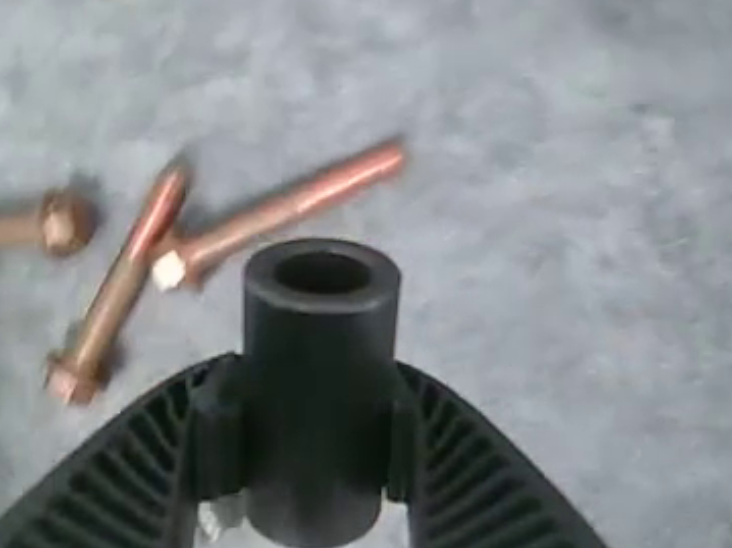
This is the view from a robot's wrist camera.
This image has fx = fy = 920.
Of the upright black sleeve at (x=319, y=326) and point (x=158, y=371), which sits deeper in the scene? Point (x=158, y=371).
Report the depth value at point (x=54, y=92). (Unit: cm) 27.2 centimetres.
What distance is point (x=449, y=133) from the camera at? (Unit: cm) 25.9 centimetres.
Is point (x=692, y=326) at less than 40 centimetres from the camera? Yes.
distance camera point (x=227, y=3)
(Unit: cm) 26.1 centimetres.
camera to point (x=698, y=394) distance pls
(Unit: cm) 26.0 centimetres.
